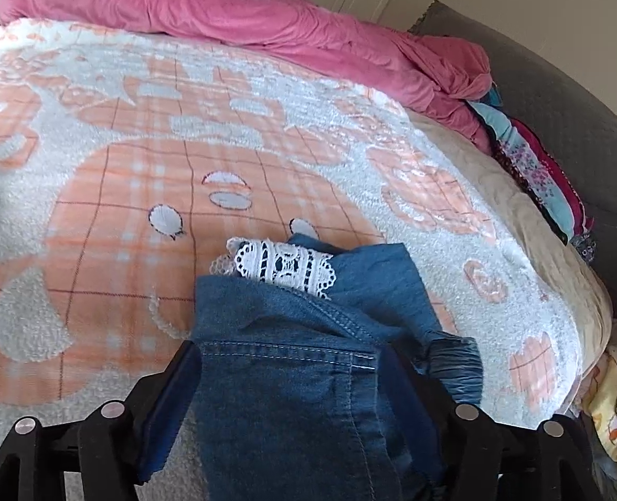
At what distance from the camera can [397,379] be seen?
0.313ft

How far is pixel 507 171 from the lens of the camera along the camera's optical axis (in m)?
0.983

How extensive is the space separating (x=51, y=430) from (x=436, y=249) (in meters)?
0.370

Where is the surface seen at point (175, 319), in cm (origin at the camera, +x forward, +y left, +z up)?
(16.9, 7.5, -3.9)

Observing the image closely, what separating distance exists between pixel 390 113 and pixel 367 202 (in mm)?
446

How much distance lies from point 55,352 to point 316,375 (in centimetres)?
13.4

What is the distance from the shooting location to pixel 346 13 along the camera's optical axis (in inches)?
89.52

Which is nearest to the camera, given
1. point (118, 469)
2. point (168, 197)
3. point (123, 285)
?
point (118, 469)

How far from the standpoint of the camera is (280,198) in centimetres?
29.0

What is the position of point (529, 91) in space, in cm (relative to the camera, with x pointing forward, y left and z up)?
(120.6, -112.6, 81.5)

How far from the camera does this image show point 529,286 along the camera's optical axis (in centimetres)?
41.3

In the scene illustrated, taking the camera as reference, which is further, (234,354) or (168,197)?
(168,197)

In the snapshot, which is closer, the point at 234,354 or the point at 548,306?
the point at 234,354

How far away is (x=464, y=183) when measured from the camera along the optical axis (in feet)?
1.904

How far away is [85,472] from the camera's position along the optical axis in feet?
0.141

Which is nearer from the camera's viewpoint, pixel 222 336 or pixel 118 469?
pixel 118 469

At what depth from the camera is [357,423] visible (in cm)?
13.1

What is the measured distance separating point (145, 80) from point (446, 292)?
1.469 ft

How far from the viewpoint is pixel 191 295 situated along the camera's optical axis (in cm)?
18.5

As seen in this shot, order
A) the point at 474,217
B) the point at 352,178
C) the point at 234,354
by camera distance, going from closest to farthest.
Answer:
the point at 234,354 → the point at 352,178 → the point at 474,217

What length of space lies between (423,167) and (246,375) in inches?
18.60

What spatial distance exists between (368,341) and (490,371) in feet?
0.562

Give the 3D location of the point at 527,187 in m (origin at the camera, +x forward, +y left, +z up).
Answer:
(0.905, -0.750, 0.223)
